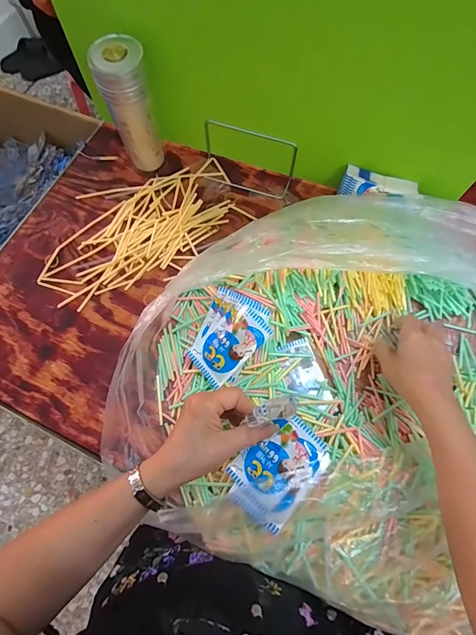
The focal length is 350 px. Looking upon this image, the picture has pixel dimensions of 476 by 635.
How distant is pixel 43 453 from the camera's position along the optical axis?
1055 mm

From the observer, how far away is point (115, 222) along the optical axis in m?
0.563

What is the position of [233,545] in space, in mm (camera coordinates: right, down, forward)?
(-6, 262, 405)

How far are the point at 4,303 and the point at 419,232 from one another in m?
0.602

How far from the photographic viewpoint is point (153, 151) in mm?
567

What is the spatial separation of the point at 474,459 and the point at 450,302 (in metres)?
0.262

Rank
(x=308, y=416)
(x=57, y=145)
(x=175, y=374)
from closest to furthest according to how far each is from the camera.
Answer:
1. (x=308, y=416)
2. (x=175, y=374)
3. (x=57, y=145)

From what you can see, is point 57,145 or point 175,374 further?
point 57,145

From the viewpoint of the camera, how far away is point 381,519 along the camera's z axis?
0.375 metres

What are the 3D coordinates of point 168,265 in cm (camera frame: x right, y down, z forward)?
(-10.8, -8.0, 54.7)

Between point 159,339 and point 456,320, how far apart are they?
43.6 cm

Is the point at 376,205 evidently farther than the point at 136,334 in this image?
Yes

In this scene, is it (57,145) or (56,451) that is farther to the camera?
(56,451)

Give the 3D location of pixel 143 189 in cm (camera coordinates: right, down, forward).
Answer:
(-15.6, -21.2, 58.1)

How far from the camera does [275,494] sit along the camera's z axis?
38.8cm

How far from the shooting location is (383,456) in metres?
0.410

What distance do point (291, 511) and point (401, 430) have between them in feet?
0.576

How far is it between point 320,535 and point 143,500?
0.654 ft

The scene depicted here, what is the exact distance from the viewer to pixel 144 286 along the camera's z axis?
54.1 centimetres

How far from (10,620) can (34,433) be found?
2.947 ft

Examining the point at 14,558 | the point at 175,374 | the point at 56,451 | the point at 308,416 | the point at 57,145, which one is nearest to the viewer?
the point at 14,558

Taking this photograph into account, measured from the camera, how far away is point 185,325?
508mm

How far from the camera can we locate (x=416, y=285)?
1.658ft
